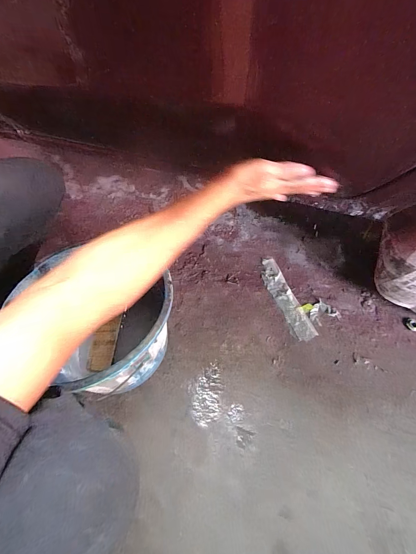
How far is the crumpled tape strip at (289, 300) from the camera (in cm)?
75.2
